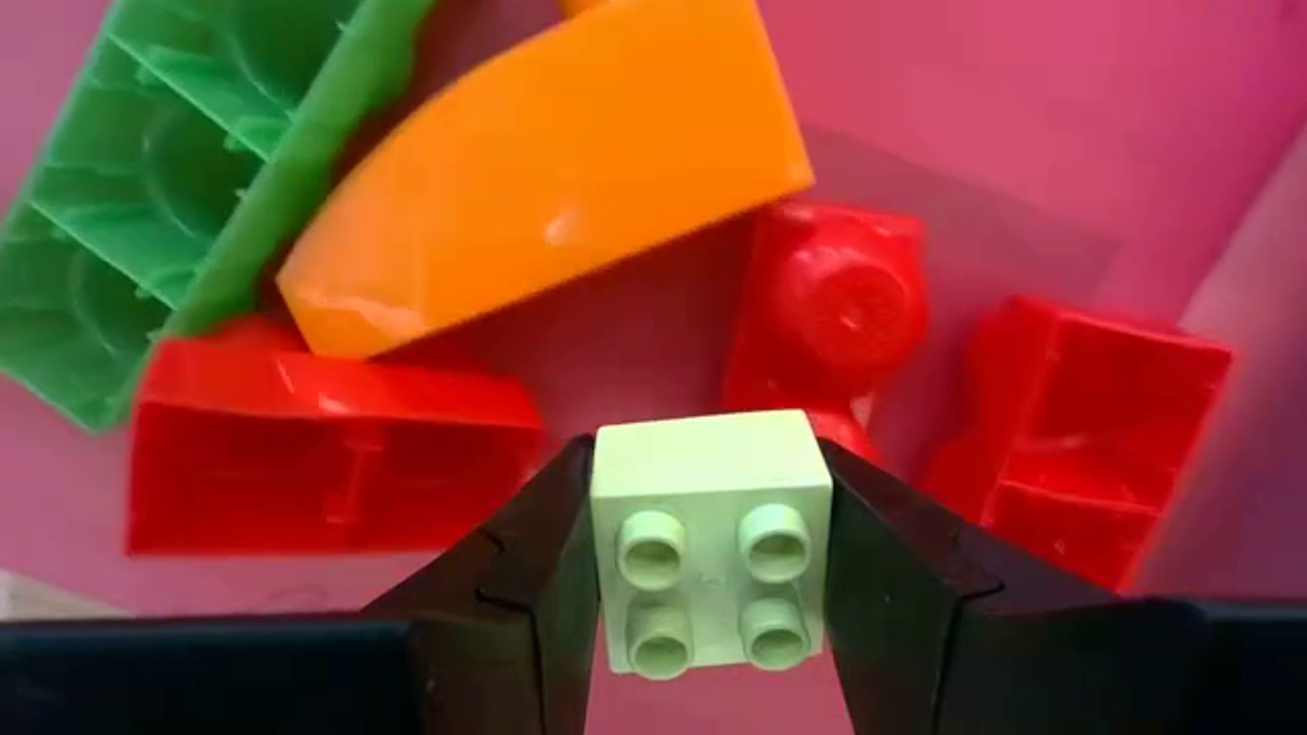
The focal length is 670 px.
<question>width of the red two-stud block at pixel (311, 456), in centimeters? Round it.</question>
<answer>3</answer>
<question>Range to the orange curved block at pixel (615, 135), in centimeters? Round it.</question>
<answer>11</answer>
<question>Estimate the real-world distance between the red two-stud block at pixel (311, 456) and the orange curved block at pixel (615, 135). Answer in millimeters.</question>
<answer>73</answer>
